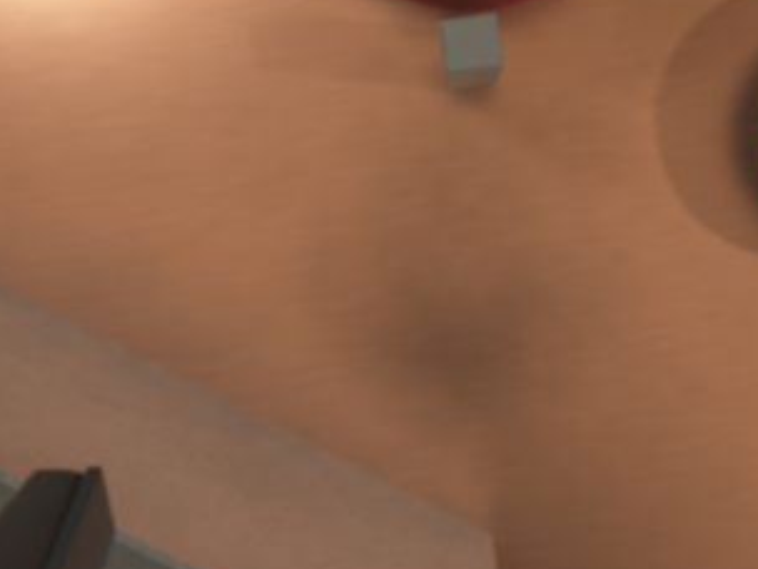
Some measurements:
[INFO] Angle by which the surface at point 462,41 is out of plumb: 90°
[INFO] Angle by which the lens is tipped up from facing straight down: 8°
